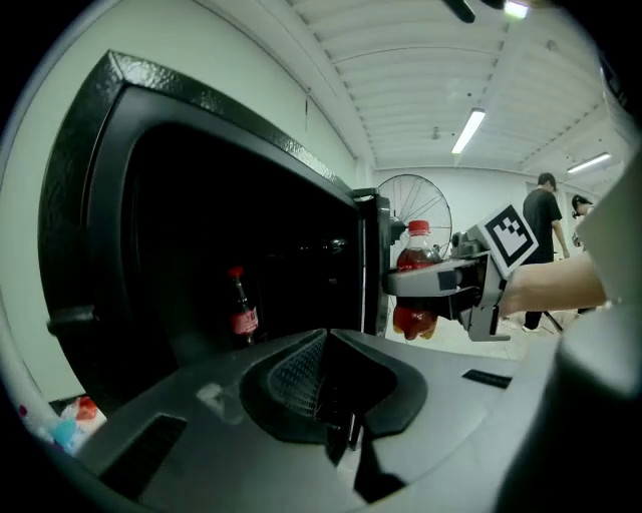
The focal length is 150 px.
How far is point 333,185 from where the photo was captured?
17.6cm

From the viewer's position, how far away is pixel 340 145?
1881 mm

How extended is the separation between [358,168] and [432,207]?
214.4 cm

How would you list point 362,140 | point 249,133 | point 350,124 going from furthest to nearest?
point 362,140 > point 350,124 > point 249,133

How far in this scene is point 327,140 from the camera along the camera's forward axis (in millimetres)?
1533

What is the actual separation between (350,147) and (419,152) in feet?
5.160

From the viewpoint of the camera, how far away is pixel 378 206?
28.6 cm

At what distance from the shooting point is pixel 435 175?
2.615 m

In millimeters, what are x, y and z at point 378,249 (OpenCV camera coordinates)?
(114, -13, 296)

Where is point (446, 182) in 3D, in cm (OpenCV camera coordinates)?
(268.3, -159.2, 253.4)

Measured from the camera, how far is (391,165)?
290.9cm

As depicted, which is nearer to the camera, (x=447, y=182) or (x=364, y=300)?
(x=364, y=300)

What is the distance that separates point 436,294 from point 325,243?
198 mm

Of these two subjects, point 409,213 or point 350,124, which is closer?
point 409,213

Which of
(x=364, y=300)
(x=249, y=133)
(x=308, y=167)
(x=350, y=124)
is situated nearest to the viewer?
(x=249, y=133)

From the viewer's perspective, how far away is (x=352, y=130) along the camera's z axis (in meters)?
1.772

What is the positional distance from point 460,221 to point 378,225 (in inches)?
143.50

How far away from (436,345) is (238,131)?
1.864m

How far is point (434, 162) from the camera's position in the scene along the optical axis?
249.6 cm

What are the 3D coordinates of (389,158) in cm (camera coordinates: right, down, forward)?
(148.7, -216.5, 285.0)

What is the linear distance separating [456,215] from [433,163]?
3.998ft

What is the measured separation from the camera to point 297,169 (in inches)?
4.60

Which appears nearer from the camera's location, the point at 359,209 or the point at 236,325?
the point at 236,325
